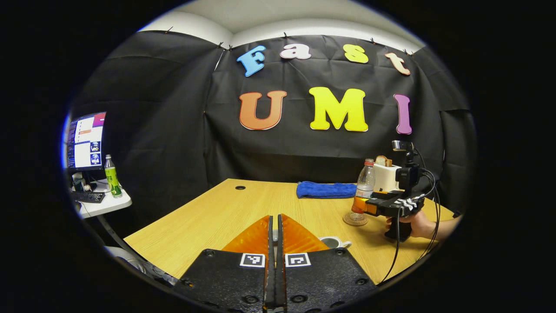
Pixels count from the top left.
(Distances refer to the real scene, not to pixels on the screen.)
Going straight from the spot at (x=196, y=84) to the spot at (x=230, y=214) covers 99.9 cm.
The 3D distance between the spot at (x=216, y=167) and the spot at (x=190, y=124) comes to 39.2 cm.
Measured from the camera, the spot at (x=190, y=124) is 76.9 cm away.
